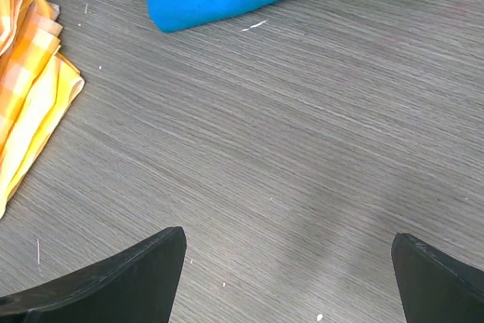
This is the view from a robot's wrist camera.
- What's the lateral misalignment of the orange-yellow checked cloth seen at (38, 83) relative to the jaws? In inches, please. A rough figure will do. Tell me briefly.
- 10 in to the left or so.
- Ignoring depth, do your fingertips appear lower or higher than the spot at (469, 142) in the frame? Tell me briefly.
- The fingertips are lower in the frame.
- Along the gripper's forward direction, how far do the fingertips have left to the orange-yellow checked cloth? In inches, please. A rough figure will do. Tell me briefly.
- 9 in forward.
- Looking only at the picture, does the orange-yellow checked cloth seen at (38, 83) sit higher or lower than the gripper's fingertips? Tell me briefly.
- The orange-yellow checked cloth seen at (38, 83) is higher in the picture.
